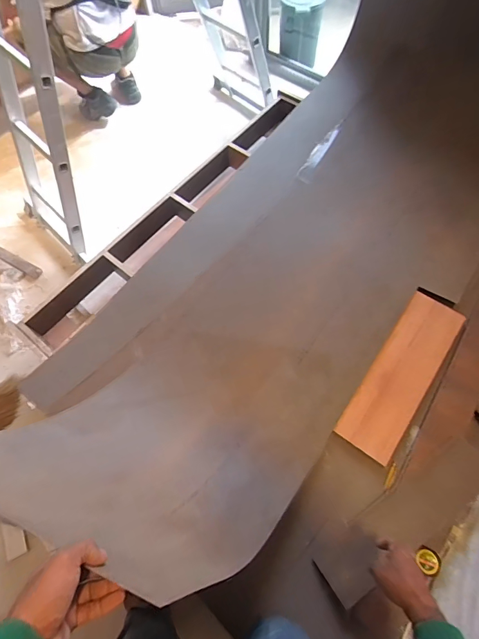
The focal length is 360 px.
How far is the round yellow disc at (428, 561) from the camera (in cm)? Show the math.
Edge pixels: (419, 547), (438, 574)
Real size ≈ 7.7 cm
Size in the image = √((438 − 419)² + (574 − 547)²) = 33 px
Distance from the camera = focal length × real size / size in the image = 360 × 7.7 / 33 = 84.0 cm
